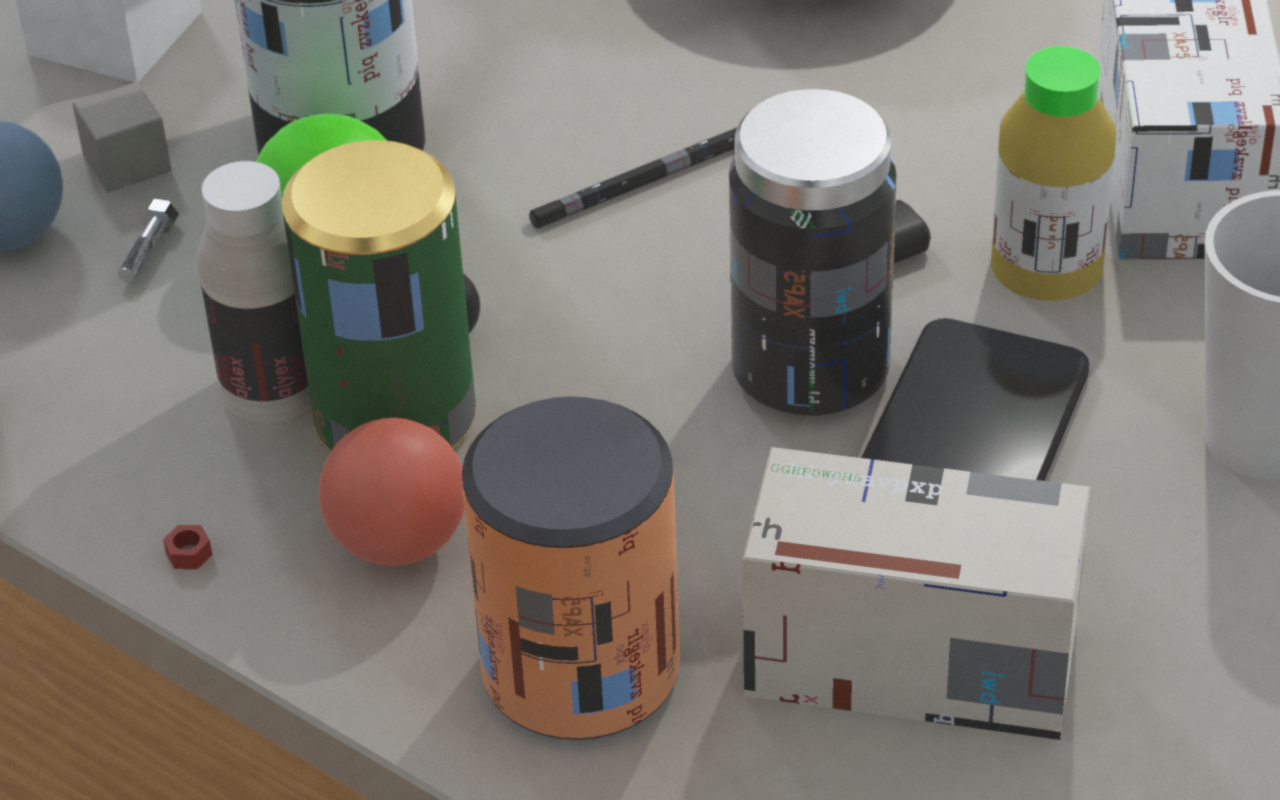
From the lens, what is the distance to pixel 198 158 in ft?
4.401

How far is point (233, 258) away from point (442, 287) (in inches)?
3.35

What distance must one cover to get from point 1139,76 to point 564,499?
36.5 centimetres

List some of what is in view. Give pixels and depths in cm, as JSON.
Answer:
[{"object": "box", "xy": [913, 591], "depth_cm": 104.1}, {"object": "bottle", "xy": [1054, 179], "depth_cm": 120.9}]

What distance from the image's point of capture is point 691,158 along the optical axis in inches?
51.99

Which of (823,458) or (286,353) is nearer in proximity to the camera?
(823,458)

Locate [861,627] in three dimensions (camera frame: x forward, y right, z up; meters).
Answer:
(1.060, 0.079, -0.081)

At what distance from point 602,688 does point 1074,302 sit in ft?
1.010

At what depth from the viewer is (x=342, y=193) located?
44.40 inches

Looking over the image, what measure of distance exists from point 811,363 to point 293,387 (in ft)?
0.688

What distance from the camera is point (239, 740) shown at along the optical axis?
6.357 feet

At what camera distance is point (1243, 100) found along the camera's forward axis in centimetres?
123.1

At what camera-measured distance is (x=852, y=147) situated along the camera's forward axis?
1134mm

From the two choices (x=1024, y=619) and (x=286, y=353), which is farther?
(x=286, y=353)

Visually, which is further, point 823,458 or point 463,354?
point 463,354

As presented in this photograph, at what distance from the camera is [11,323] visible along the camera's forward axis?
4.147 ft

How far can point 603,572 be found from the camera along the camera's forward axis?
1.024 m

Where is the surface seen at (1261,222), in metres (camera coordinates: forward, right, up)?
(1.149, 0.240, 0.069)
